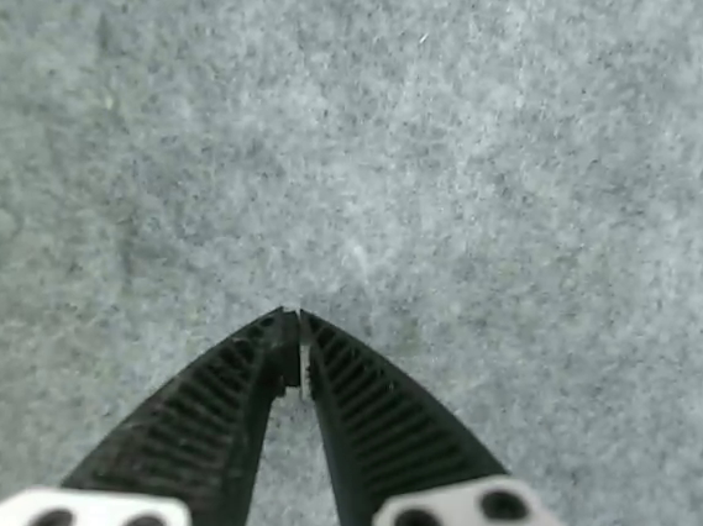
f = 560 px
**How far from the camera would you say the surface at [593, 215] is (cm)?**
14.8 centimeters

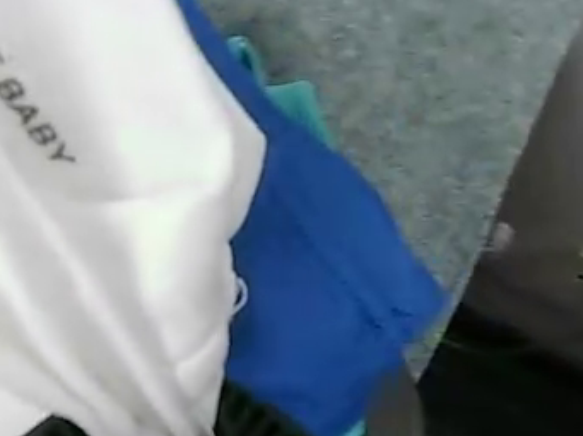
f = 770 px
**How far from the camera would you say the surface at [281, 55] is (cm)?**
30.8 centimeters

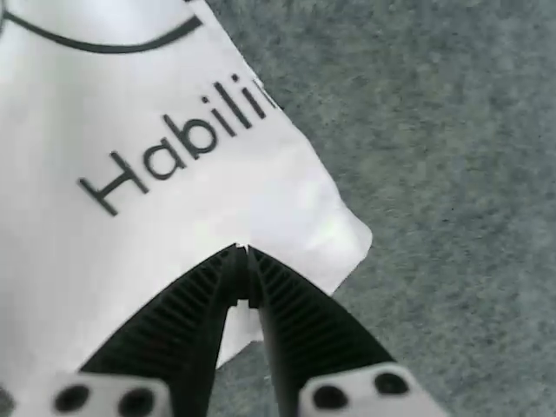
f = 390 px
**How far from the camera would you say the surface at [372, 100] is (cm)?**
16.6 centimeters

